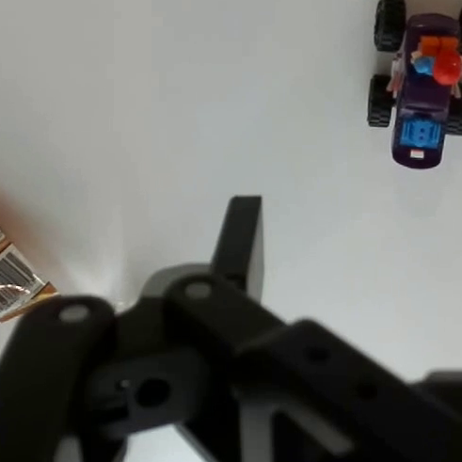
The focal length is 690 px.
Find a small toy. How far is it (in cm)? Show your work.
Location: (436, 41)
Opposite edges: (415, 168), (431, 13)
Apparent span = sqrt((431 - 415)**2 + (168 - 13)**2) = 156 px
Physical span ~ 7.5 cm
Depth = focal length * physical span / apparent span = 690 * 7.5 / 156 = 33.2 cm
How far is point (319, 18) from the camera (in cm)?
35.9
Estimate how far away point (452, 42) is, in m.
0.309
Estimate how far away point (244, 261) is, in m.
0.127
